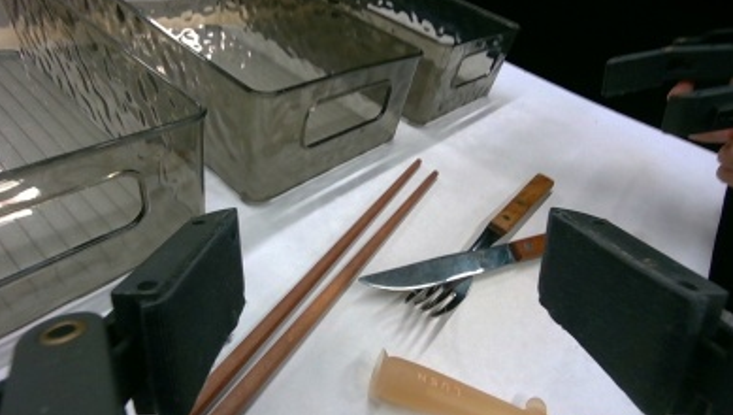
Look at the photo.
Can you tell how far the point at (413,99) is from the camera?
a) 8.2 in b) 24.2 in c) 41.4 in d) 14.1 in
d
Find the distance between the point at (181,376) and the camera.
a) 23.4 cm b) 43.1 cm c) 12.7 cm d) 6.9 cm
d
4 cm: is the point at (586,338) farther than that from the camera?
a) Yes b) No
a
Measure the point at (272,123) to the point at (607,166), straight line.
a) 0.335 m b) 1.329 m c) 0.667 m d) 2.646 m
a
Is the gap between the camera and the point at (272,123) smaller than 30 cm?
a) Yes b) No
a
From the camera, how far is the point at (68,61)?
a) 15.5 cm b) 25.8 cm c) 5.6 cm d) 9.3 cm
b
